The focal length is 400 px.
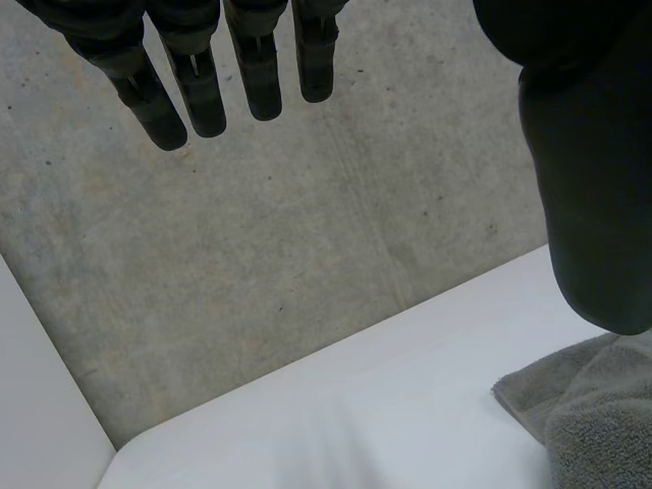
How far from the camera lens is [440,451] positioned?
41.3 centimetres

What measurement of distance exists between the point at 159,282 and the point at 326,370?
31.4 cm

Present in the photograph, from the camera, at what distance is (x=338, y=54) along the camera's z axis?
66.4 cm

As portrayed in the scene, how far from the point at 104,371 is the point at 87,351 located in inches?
1.72

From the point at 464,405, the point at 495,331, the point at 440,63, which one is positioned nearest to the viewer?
the point at 464,405

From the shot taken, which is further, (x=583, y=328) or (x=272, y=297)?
(x=272, y=297)

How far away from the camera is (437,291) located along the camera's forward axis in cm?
75.0

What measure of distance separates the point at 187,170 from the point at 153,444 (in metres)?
0.45

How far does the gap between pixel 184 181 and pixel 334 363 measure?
38.7cm

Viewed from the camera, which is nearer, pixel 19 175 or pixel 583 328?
pixel 583 328

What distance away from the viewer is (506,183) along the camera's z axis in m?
0.74

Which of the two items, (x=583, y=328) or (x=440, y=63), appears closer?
(x=583, y=328)

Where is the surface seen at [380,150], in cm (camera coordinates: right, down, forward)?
(9.3, -17.0, 69.7)

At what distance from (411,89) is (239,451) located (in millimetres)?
632

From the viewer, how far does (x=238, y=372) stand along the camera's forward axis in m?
0.71

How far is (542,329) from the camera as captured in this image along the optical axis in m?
0.53

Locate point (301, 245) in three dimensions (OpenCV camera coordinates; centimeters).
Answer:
(-4.5, -0.5, 69.8)

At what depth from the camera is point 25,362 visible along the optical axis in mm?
581

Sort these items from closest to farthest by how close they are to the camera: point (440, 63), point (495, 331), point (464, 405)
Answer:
point (464, 405) → point (495, 331) → point (440, 63)

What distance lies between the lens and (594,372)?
350 mm

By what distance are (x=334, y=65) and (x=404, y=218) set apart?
288mm

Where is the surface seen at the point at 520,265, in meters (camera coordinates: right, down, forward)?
(0.355, 0.032, 0.733)

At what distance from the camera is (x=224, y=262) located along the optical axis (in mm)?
681
